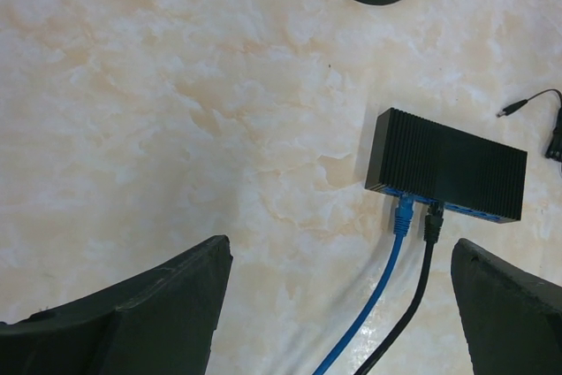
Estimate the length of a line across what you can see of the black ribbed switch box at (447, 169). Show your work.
Physical span ≈ 6.5 cm
Endpoints: (440, 201), (458, 130)
Span in pixels = √((458 - 440)² + (201 - 130)²) = 73 px
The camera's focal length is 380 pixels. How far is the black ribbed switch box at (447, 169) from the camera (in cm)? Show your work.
Depth = focal length × physical span / span in pixels = 380 × 6.5 / 73 = 33.8 cm
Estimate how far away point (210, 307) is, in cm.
12.8
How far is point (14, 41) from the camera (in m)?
0.261
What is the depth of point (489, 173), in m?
0.331
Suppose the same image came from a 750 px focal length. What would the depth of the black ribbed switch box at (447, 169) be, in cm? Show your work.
Depth = focal length × physical span / span in pixels = 750 × 6.5 / 73 = 66.8 cm
